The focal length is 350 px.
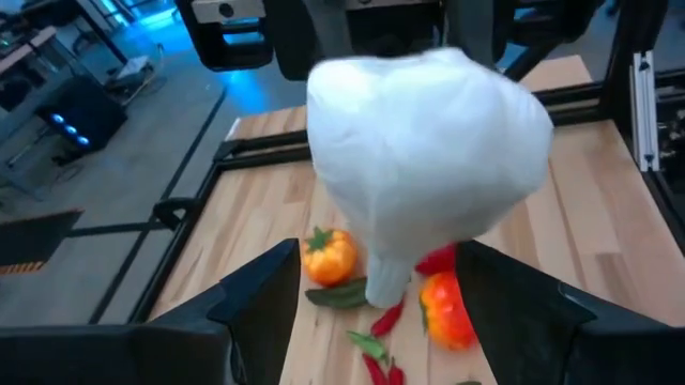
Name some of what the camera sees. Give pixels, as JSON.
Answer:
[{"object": "bulb", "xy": [429, 160]}]

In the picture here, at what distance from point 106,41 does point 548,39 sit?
4986 millimetres

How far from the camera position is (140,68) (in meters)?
3.905

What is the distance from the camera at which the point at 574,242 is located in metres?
0.423

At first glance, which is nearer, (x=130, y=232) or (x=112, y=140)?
(x=130, y=232)

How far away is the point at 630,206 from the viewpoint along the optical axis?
42.9cm

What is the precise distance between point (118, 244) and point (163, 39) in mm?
3280

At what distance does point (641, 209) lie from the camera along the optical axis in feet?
1.386

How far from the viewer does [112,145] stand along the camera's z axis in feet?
10.496

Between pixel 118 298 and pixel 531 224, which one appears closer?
pixel 531 224

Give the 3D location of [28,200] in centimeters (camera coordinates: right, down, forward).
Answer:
(-276.7, 3.8, 299.0)

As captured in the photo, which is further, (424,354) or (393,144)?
(424,354)

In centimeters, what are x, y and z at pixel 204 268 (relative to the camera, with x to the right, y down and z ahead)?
(-24.2, 12.5, 59.4)

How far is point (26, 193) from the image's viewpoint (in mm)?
2941

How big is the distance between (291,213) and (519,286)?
1.826 ft

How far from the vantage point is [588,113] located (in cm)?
53.0

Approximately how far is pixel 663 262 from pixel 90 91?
159.86 inches

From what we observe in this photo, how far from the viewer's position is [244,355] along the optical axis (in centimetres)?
6.5
